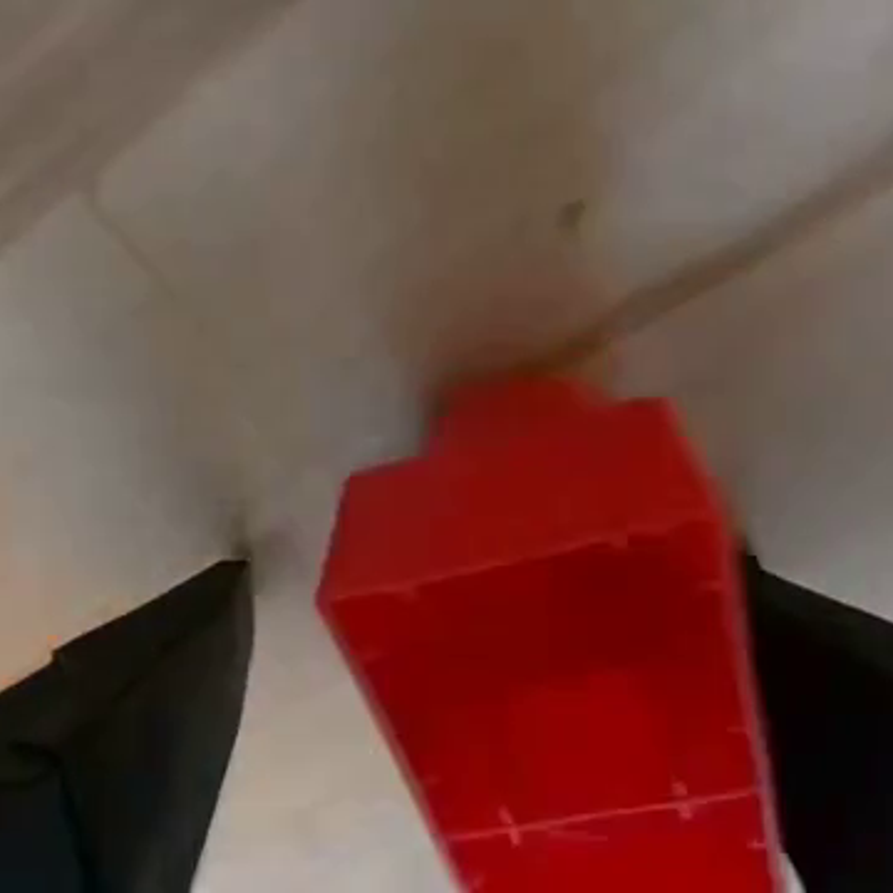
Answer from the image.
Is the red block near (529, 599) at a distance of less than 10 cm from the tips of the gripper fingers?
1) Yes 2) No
1
